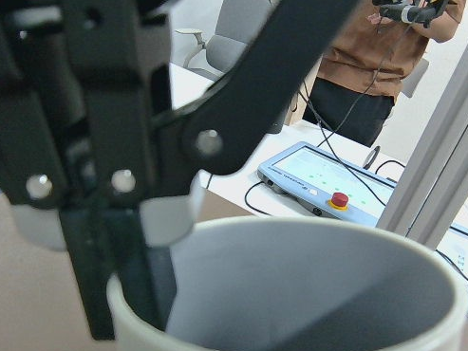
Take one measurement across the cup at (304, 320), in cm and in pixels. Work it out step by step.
Real size ≈ 6.4 cm
Endpoints: (113, 320), (464, 320)
Size in the image = 464 - 113 = 351 px
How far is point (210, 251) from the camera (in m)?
0.129
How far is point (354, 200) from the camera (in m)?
0.824
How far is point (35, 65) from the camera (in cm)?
8.0
